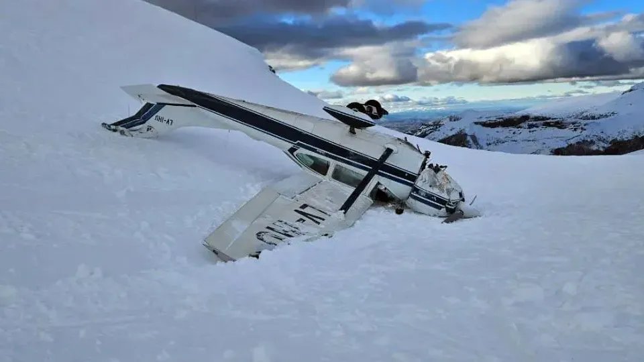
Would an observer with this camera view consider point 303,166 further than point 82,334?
Yes

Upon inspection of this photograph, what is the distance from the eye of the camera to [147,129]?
13773mm

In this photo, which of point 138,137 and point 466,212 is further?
point 138,137

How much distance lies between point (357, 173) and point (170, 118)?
6701mm

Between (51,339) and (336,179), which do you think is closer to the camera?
(51,339)

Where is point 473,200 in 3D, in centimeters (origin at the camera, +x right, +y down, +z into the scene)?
(448, 58, 1185)

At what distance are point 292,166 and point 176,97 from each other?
4486 mm

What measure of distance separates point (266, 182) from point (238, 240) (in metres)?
4.82

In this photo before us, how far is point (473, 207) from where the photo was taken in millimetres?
11539

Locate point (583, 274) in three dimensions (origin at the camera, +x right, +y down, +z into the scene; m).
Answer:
(4.37, 1.56, 6.72)

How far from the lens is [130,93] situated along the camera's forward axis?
1361cm

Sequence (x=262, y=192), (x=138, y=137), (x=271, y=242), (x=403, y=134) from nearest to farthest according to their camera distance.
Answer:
(x=271, y=242) < (x=262, y=192) < (x=138, y=137) < (x=403, y=134)

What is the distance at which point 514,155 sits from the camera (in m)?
20.0

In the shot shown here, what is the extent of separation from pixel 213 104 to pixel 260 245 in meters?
6.40

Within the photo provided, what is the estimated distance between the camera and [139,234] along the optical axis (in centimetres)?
805

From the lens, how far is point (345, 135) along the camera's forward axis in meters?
11.5

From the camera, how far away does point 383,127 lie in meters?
27.2

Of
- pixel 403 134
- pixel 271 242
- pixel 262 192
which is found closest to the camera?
pixel 271 242

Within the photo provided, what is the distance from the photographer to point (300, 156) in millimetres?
11641

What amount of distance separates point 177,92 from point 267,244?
25.1 ft

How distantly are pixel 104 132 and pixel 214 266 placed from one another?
9.20 metres

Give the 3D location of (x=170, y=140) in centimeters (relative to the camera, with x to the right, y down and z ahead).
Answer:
(-539, -144, 1426)

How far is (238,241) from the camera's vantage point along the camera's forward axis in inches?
306
